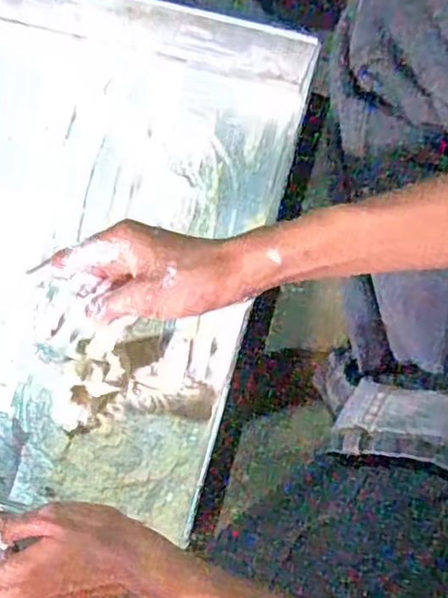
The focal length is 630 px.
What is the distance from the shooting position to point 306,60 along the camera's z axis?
0.613 m

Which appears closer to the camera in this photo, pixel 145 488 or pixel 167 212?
pixel 145 488

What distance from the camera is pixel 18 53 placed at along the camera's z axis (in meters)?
0.616

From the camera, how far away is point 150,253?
403mm

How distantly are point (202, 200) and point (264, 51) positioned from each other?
141mm

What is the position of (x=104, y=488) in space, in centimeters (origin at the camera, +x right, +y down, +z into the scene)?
(-10.0, 16.0, 50.9)

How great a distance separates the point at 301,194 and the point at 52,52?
0.277 metres

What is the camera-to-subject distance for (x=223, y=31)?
594mm

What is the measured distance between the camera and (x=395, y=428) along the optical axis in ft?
1.533

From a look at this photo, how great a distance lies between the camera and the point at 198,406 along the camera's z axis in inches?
21.12

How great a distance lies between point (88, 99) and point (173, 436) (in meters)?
0.324

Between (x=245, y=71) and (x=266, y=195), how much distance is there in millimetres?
123

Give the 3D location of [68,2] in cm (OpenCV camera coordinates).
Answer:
(-14.4, -26.4, 59.6)

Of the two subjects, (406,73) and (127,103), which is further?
(127,103)

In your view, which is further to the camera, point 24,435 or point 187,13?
point 187,13

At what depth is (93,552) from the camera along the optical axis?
408 millimetres

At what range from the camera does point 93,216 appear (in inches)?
22.52

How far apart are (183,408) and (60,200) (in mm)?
218

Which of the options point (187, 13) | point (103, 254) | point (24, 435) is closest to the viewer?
point (103, 254)

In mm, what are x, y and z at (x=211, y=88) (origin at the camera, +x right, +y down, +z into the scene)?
(-16, -193, 629)

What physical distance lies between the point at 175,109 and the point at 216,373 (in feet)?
0.832

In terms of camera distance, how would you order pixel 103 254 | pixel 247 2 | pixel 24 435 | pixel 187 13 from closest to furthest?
pixel 103 254
pixel 24 435
pixel 187 13
pixel 247 2

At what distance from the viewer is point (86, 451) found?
1.689ft
